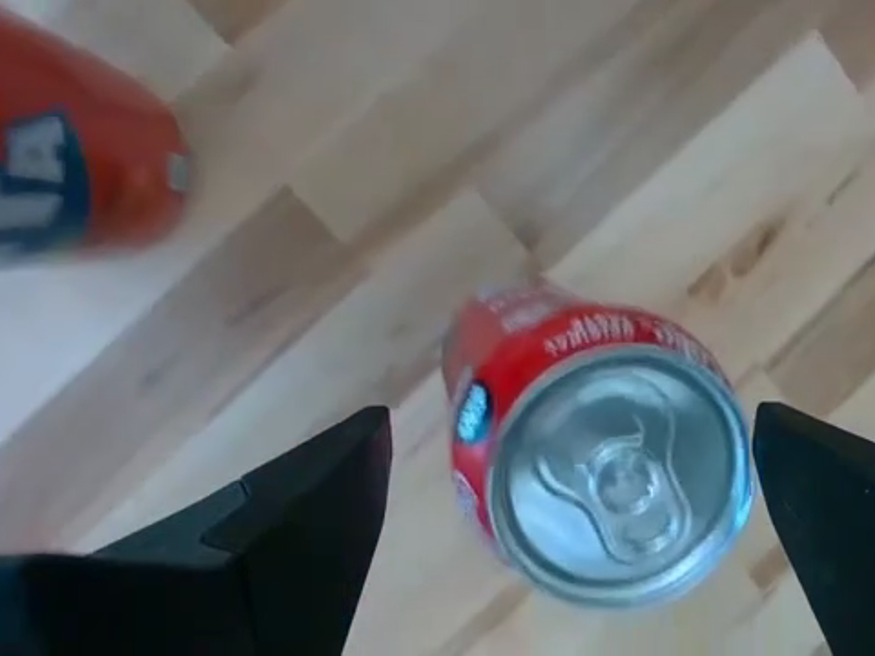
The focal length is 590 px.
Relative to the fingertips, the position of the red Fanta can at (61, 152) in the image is higher.
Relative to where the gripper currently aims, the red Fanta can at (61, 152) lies 12 cm left and 5 cm up.
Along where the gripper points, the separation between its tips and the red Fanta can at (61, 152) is 4 cm.
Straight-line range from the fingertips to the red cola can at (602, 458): 1 cm.
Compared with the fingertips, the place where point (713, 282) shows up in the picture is higher.
